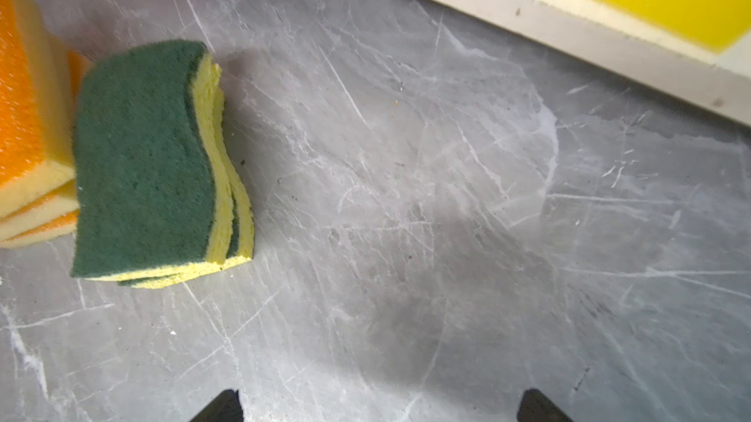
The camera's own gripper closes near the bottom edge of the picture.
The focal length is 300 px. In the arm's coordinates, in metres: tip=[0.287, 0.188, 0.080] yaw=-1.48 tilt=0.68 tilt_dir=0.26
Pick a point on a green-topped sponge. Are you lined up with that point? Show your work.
Green-topped sponge: at (154, 191)
Where the gripper would land if lowered straight down: (398, 362)
Gap right in the image ≈ -0.108 m
Gap up in the image ≈ 0.077 m
Image right, in the arm's axes = (cos(yaw), sin(yaw)) = (cos(-1.48), sin(-1.48)) = (0.091, -0.996)
Image up, in the arm's axes = (-sin(yaw), cos(yaw)) = (0.996, 0.091)
Move = gap right × image right + gap up × image up = -0.108 × (0.091, -0.996) + 0.077 × (0.996, 0.091) = (0.067, 0.115) m
Target = tip + move = (0.287, 0.188) + (0.067, 0.115) = (0.354, 0.303) m
Length of the move = √(0.067² + 0.115²) = 0.133 m
Lined up (within 0.02 m)? 0.133 ≥ 0.02, so no
